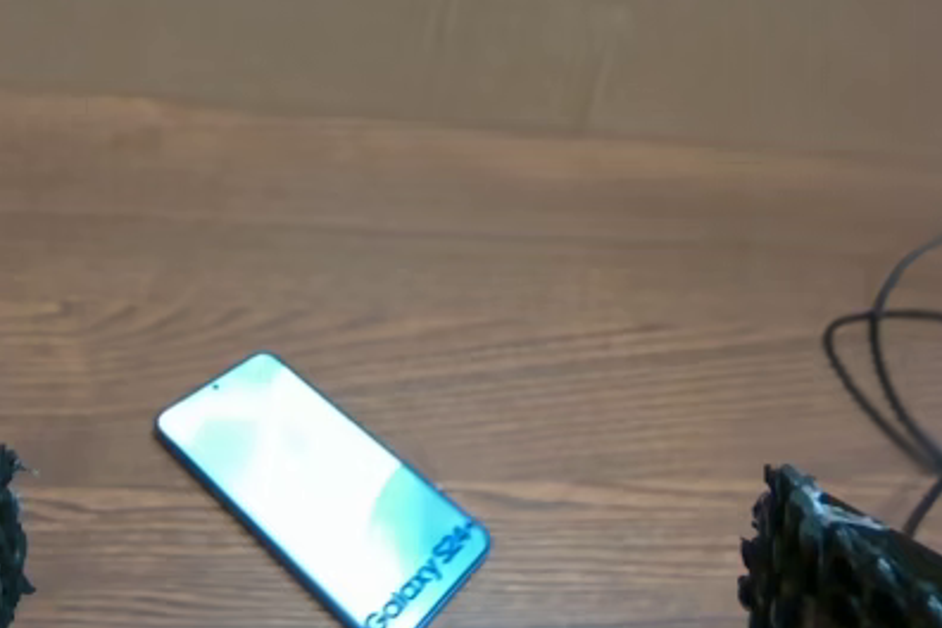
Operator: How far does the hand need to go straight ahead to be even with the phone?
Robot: Looks like 0.185 m.
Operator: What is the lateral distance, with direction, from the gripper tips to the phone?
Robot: That's 0.018 m to the left.
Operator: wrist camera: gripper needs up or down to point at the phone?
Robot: Head down to aim at the phone.
